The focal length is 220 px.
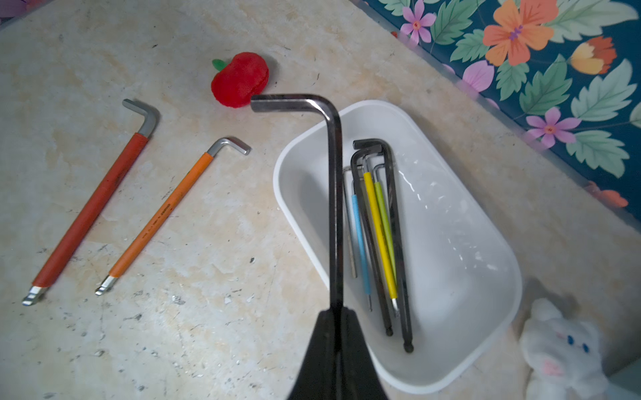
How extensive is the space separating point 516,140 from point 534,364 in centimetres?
26.5

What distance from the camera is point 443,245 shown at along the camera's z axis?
0.893 ft

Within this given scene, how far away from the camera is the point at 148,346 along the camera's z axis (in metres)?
0.233

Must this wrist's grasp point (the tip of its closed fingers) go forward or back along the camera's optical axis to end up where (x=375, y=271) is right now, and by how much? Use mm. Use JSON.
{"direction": "forward", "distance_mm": 161}

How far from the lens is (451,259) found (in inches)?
10.53

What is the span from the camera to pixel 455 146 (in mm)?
317

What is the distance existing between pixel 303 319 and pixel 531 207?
325mm

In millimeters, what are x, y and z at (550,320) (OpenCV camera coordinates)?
(232, 121, 233)

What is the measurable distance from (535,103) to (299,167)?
0.326 m

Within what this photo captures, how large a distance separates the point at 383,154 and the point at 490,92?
0.653 feet

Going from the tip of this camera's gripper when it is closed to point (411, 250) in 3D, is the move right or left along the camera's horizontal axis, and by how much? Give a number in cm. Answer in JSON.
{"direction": "right", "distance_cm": 10.0}

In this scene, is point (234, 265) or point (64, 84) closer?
point (234, 265)

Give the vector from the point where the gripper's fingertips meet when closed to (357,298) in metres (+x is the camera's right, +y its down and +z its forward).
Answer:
(0.033, 0.057, 0.157)

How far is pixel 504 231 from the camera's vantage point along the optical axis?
289mm

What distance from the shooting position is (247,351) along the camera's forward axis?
237 mm

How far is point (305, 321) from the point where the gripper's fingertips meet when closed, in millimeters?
172

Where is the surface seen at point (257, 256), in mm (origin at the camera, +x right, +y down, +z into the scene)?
(-81, 65, 260)

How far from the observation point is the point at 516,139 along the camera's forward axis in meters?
0.329

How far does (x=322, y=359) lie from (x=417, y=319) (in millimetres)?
224

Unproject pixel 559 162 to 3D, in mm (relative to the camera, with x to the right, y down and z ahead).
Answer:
(326, -44, 315)

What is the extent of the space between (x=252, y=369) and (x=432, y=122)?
364 millimetres

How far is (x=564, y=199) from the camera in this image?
0.308m

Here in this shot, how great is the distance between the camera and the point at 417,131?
0.790ft

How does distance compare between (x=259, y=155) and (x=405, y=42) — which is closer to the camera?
(x=259, y=155)

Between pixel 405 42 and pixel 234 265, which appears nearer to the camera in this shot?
pixel 234 265
